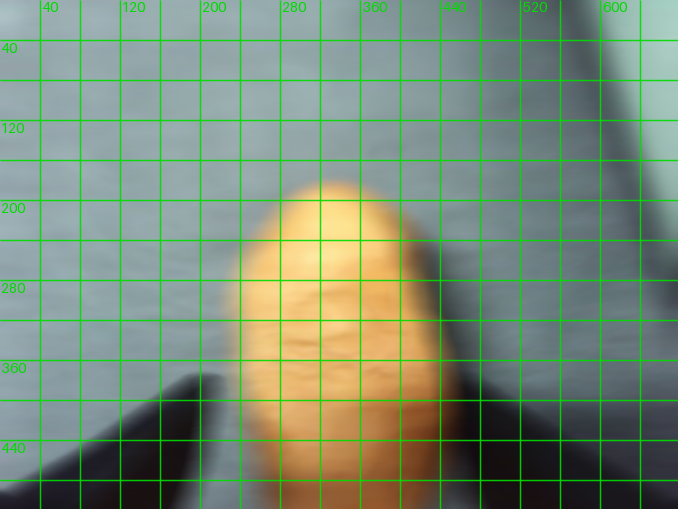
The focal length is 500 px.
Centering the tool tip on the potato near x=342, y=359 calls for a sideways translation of 2 mm right.
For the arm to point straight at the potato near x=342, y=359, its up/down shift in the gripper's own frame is 15 mm up.
